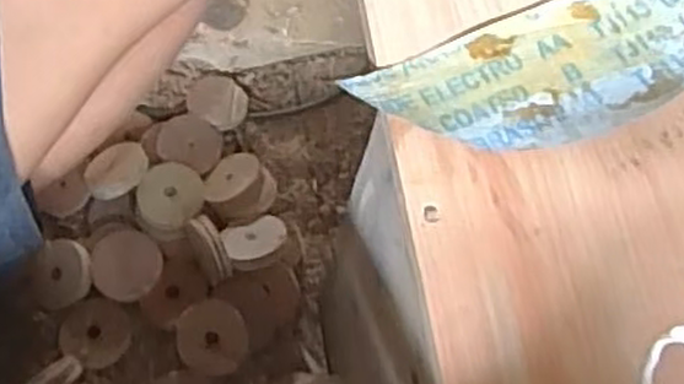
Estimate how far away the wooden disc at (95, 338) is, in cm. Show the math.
Edge pixels: (58, 332), (133, 332)
True span ≈ 5.5 cm
Span in the image = 133 − 58 = 75 px
Focal length ≈ 880 px
Distance = focal length × true span / span in the image = 880 × 5.5 / 75 = 64.5 cm
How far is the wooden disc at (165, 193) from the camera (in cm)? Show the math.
Edge pixels: (170, 161), (170, 232)
True span ≈ 5.5 cm
Span in the image = 232 − 161 = 71 px
Distance = focal length × true span / span in the image = 880 × 5.5 / 71 = 68.2 cm
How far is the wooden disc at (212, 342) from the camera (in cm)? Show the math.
Edge pixels: (212, 298), (212, 377)
True span ≈ 5.6 cm
Span in the image = 377 − 298 = 79 px
Distance = focal length × true span / span in the image = 880 × 5.6 / 79 = 62.4 cm
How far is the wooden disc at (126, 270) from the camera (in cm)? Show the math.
Edge pixels: (126, 227), (126, 303)
True span ≈ 5.7 cm
Span in the image = 303 − 227 = 76 px
Distance = focal length × true span / span in the image = 880 × 5.7 / 76 = 66.0 cm
